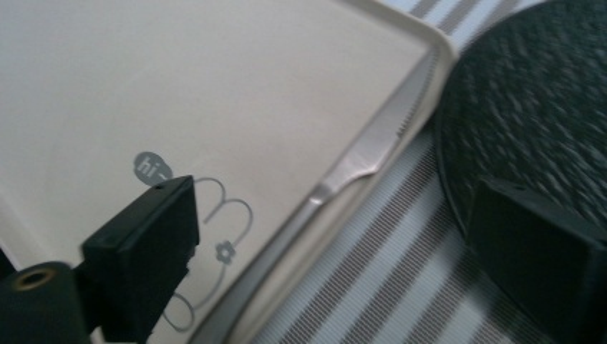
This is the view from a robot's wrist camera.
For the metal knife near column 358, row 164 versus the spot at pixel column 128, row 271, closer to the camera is the spot at pixel column 128, row 271.
